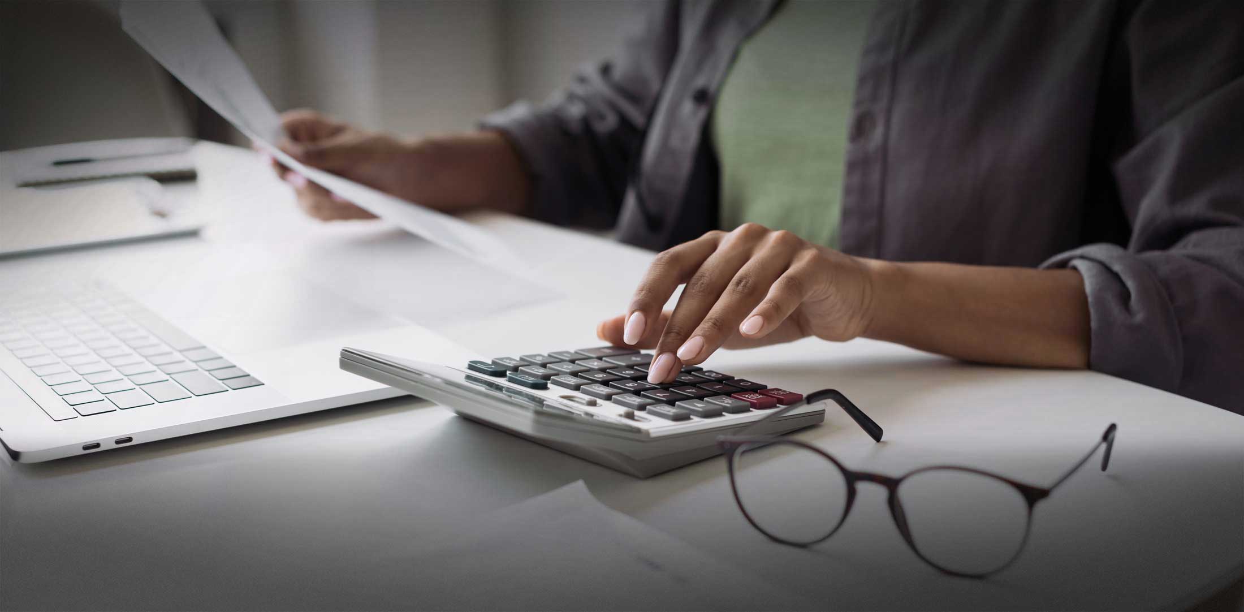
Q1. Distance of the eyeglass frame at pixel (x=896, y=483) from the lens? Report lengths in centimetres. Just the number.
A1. 43.4

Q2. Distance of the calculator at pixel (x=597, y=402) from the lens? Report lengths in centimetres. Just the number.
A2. 50.6

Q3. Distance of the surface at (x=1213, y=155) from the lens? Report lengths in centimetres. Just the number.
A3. 67.9

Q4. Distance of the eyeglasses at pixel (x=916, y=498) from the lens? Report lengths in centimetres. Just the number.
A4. 44.7

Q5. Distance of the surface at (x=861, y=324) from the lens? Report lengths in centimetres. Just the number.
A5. 62.7

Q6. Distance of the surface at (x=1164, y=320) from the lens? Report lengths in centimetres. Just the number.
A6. 61.5

